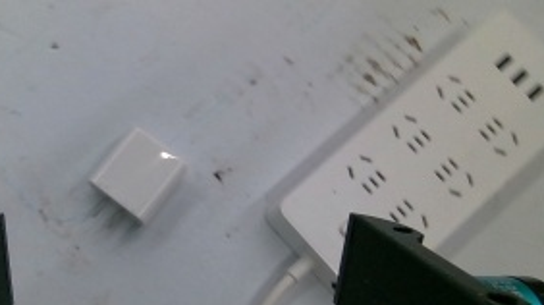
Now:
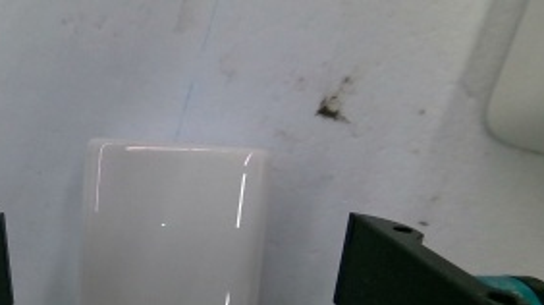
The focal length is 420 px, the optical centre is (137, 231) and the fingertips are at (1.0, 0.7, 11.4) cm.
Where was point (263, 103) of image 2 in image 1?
[197, 159]
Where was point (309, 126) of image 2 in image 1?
[208, 176]
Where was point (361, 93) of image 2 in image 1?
[232, 177]
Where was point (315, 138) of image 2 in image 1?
[208, 181]
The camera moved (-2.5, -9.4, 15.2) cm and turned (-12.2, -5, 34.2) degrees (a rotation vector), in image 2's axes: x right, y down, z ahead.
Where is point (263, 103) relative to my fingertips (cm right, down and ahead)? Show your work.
Same point in image 1: (197, 159)
Lens distortion: small
Corrected for the turn = (197, 159) rotated by (12.2, 5, -34.2) degrees = (156, 31)
Shift in x = 156 - 263 = -107 px
Pixels from centre = 156 - 137 = 19 px
Depth = (focal length · move right - pixels from centre · move ahead) / shift = (420 · (-2.5) - 19 · 15.2) / (-107) = (-1050 - 288.8) / (-107) = -1338.8 / (-107) = 12.5 cm
Right of the camera = (x - centre x) · depth / focal length = (263 - 137) · 12.5 / 420 = 3.8 cm
Down from the camera = (y - centre y) · depth / focal length = (103 - 231) · 12.5 / 420 = -3.8 cm
Offset = (right, down, depth) - fingertips = (3.8, -3.8, 12.5) - (1.0, 0.7, 11.4) = (2.8, -4.5, 1.1) cm
Is that point where the fingertips would close? no
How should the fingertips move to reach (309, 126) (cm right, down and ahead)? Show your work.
Same point in image 1: (208, 176)
Lens distortion: small
Corrected for the turn = (208, 176) rotated by (12.2, 5, -34.2) degrees = (176, 40)
Shift in x = 176 - 309 = -133 px
Pixels from centre = 176 - 137 = 39 px
Depth = (focal length · move right - pixels from centre · move ahead) / shift = (420 · (-2.5) - 39 · 15.2) / (-133) = (-1050 - 592.8) / (-133) = -1642.8 / (-133) = 12.4 cm
Right of the camera = (x - centre x) · depth / focal length = (309 - 137) · 12.4 / 420 = 5.1 cm
Down from the camera = (y - centre y) · depth / focal length = (126 - 231) · 12.4 / 420 = -3.1 cm
Offset = (right, down, depth) - fingertips = (5.1, -3.1, 12.4) - (1.0, 0.7, 11.4) = (4.1, -3.8, 1.0) cm
Is that point where the fingertips would close? no
